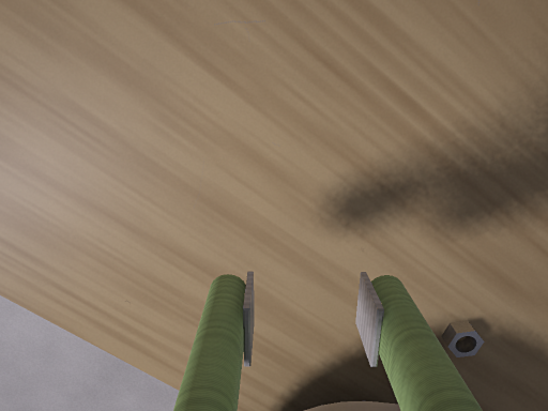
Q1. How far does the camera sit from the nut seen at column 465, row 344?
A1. Roughly 6.2 inches

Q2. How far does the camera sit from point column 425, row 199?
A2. Roughly 5.4 inches

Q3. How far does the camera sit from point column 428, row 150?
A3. Roughly 5.1 inches

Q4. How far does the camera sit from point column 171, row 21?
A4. Roughly 4.6 inches

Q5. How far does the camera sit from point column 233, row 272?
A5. Roughly 5.8 inches

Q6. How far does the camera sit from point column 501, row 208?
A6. Roughly 5.4 inches

